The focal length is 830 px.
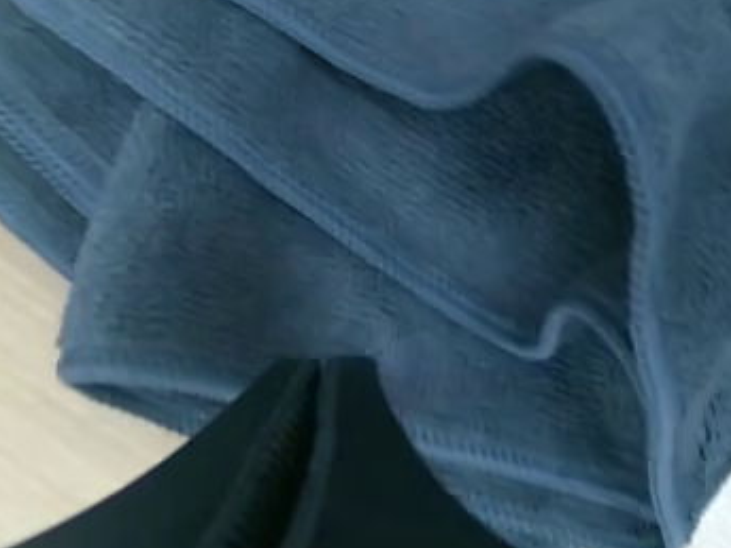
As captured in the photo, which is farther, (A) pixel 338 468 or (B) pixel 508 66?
(B) pixel 508 66

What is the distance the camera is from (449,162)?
166 millimetres

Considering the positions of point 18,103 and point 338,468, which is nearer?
point 338,468

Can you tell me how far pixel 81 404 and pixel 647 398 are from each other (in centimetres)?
11.8

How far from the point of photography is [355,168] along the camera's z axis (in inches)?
6.58

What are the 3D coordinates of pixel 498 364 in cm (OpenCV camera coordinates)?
(2.8, 1.8, 17.3)

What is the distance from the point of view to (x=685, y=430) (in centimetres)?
16.4

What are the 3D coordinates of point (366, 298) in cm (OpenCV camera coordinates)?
(0.0, 0.5, 17.7)

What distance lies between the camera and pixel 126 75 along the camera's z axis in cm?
16.0

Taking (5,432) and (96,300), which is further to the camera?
(5,432)

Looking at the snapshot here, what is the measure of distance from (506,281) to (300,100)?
5.6 cm

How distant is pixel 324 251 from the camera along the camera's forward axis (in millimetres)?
175

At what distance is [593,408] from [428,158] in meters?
0.061

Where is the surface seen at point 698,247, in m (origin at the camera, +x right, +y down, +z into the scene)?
(0.068, -0.005, 0.167)

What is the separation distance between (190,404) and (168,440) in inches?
0.62

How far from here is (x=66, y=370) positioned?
0.528 ft

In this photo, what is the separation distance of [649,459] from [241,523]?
10.9cm

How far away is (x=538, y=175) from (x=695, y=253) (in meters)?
0.036

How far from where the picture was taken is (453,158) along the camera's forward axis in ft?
0.546

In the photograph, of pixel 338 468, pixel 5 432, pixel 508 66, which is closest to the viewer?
pixel 338 468

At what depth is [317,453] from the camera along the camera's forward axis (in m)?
0.095

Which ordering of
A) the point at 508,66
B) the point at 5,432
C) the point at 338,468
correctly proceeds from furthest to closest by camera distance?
the point at 5,432 → the point at 508,66 → the point at 338,468

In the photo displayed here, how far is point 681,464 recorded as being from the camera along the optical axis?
0.163 metres
